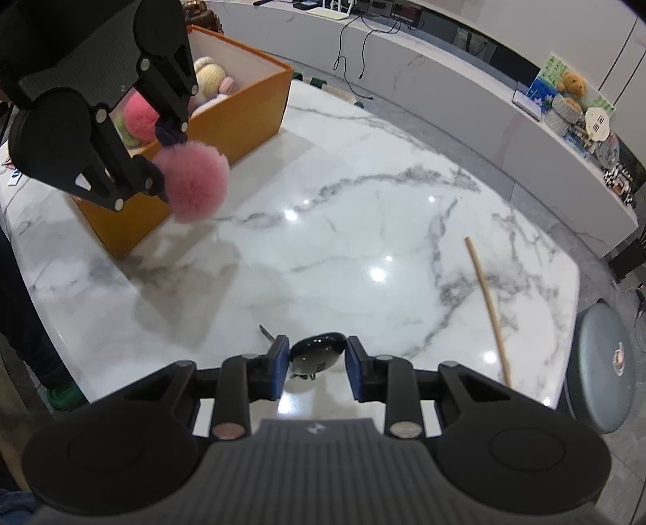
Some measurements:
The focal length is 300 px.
Operator: The spot at pixel 198,43 and the spot at pixel 164,154: which of them is farther from the lens? Reply in plain English.
Robot: Comparing the spot at pixel 164,154 and the spot at pixel 198,43, the more distant object is the spot at pixel 198,43.
Operator: need distance the spot at pixel 281,362 to the spot at pixel 552,197
Answer in centimetres. Reply in plain English.
Robot: The spot at pixel 552,197 lies at a distance from the spot at pixel 281,362 of about 144 centimetres.
Operator: How distant is the spot at pixel 516,165 from the spot at pixel 164,154 (centimetres)? Reply in plain English.
Robot: The Euclidean distance from the spot at pixel 164,154 to the spot at pixel 516,165 measures 137 centimetres.
Operator: Any idea how far the spot at pixel 198,43 is from the spot at pixel 87,214 (centimetres)? Reply in plain English.
Robot: The segment joining the spot at pixel 198,43 and the spot at pixel 87,214 has a length of 34 centimetres.
Operator: If you measured from the camera, would the spot at pixel 552,197 or the spot at pixel 281,362 be closer? Reply in plain English.
Robot: Comparing the spot at pixel 552,197 with the spot at pixel 281,362, the nearer to the camera is the spot at pixel 281,362.
Operator: In terms of depth, which comes first from the camera: the spot at pixel 516,165 or the spot at pixel 87,214? Reply in plain English.
Robot: The nearer to the camera, of the spot at pixel 516,165 and the spot at pixel 87,214, is the spot at pixel 87,214.
Operator: What distance separates the spot at pixel 380,232 from the camera (centimetres)? Reply in plain English.
Robot: The spot at pixel 380,232 lies at roughly 35 centimetres from the camera.
